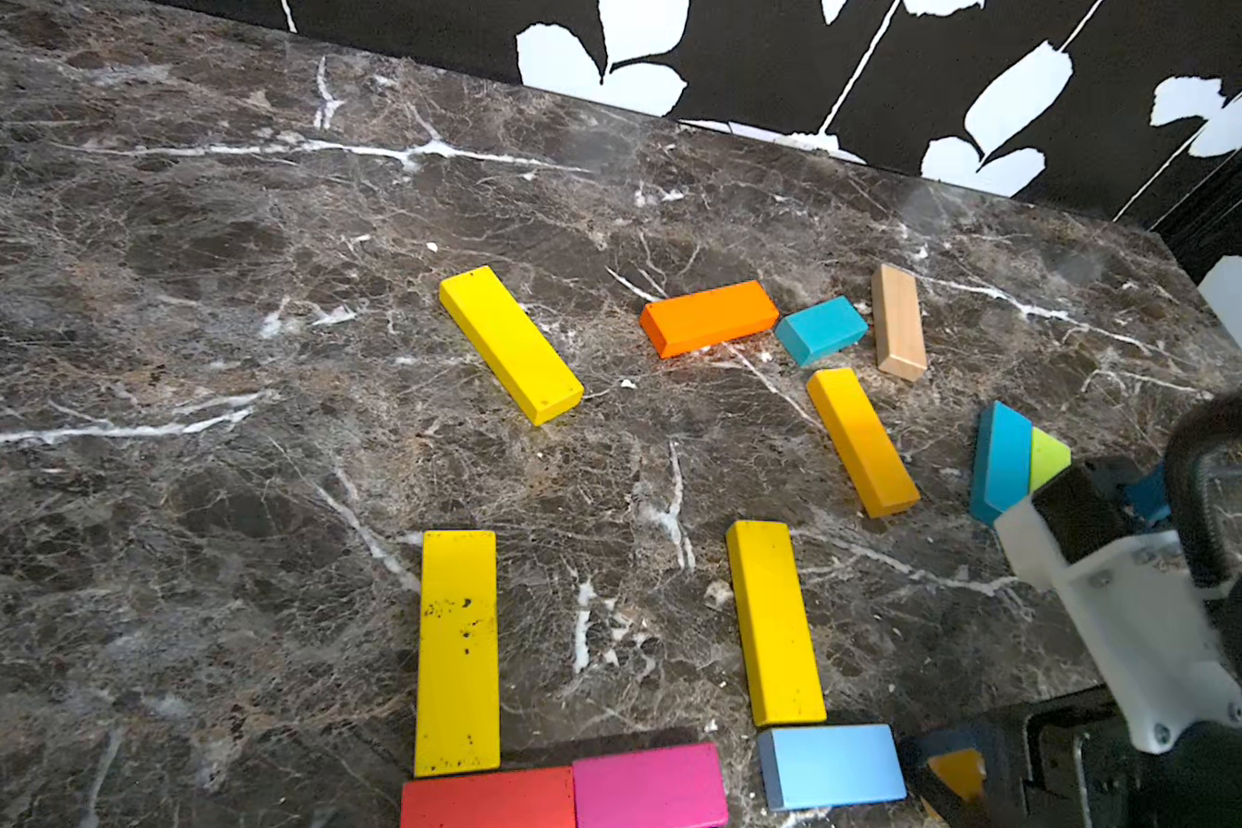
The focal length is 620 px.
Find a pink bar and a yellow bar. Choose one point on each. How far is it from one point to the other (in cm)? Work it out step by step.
Pink bar: at (650, 795), depth ≈ 23.8 cm
Yellow bar: at (490, 317), depth ≈ 32.7 cm
Gap in the image plane ≈ 21.0 cm
Depth gap = 32.7 - 23.8 = 8.9 cm
Distance = √(gap in the image plane² + depth gap²) = √(21.0² + 8.9²) = 22.8 cm
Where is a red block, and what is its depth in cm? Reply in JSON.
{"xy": [483, 825], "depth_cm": 21.7}
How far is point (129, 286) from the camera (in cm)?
29.0
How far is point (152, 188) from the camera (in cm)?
32.0
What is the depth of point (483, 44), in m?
0.474
